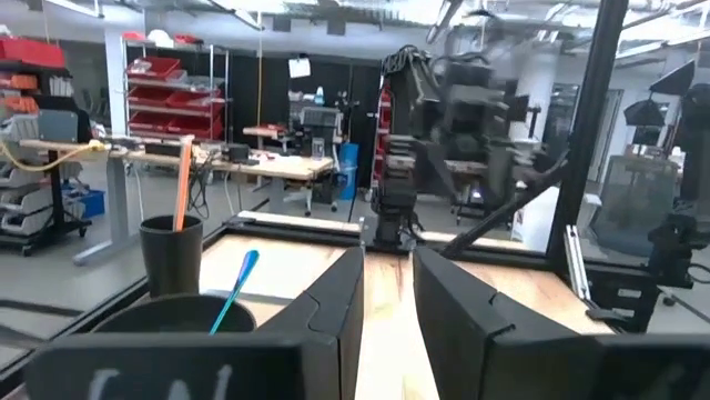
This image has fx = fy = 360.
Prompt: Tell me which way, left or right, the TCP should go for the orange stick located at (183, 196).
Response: Left.

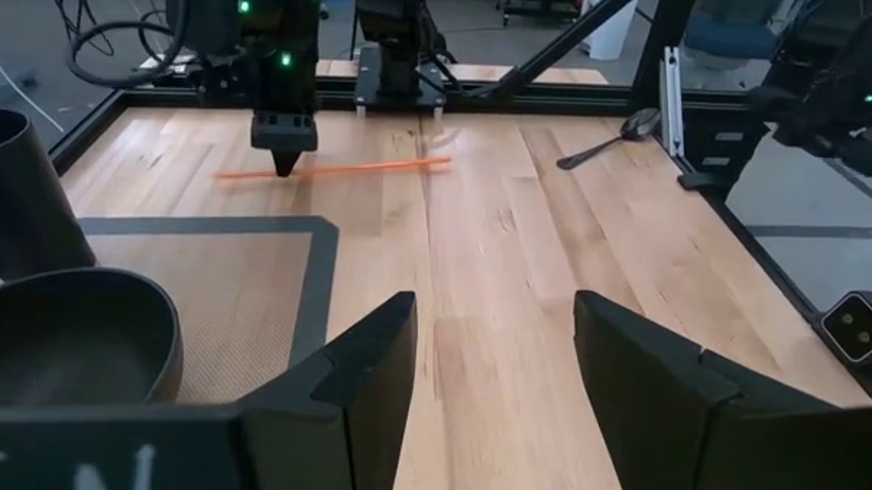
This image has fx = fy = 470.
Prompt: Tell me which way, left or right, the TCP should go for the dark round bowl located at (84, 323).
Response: Left.

